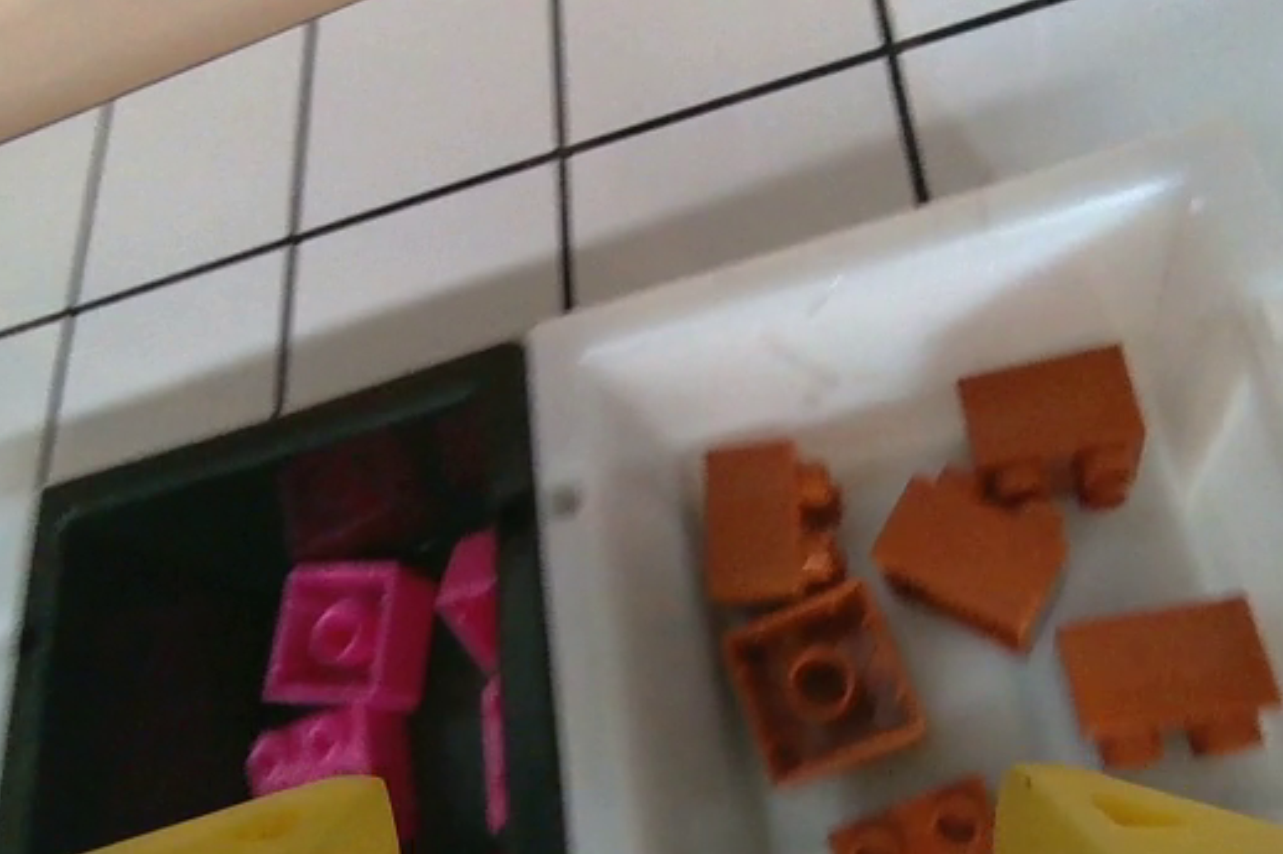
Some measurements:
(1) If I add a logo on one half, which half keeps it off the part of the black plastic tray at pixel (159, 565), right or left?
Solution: Right.
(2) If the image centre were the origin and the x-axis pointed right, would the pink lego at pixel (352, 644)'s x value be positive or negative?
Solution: Negative.
